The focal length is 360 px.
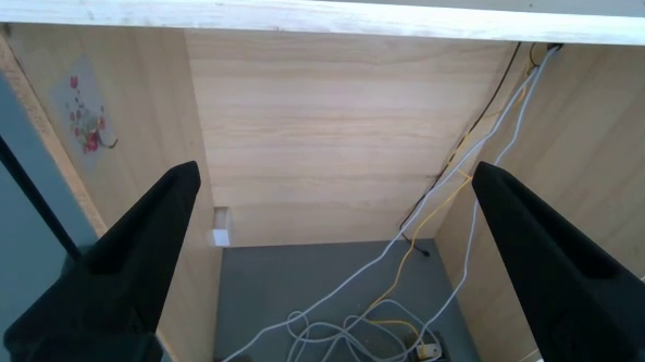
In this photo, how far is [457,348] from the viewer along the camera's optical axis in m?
1.05

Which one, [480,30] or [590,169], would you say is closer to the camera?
[480,30]

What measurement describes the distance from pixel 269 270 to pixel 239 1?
102.4 centimetres

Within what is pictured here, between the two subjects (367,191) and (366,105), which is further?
(367,191)

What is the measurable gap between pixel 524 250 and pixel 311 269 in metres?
1.09

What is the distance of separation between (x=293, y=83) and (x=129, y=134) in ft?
1.44

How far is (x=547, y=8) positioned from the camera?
0.23 meters

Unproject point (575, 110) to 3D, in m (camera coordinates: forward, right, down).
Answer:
(0.734, 0.495, -0.137)

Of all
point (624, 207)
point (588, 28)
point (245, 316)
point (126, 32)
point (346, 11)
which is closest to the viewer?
point (346, 11)

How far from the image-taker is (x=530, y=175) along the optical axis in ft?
2.78

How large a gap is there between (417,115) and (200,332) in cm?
71.0

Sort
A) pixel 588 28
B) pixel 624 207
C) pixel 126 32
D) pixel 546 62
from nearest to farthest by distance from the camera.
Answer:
1. pixel 588 28
2. pixel 126 32
3. pixel 624 207
4. pixel 546 62

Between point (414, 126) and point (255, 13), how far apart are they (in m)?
0.77

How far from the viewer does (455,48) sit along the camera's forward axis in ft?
2.61

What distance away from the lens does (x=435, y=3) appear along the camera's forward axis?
0.21 meters

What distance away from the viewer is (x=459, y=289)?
1.14 meters

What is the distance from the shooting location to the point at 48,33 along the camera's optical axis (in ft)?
0.86

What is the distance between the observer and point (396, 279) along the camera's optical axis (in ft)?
3.82

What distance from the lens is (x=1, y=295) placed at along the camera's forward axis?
3.337 ft

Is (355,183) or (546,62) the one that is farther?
(355,183)

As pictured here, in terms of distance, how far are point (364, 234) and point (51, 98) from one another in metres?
1.05

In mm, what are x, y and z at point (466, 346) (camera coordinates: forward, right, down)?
(1057, 412, 475)

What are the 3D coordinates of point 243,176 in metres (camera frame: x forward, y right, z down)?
(0.961, -0.206, -0.009)
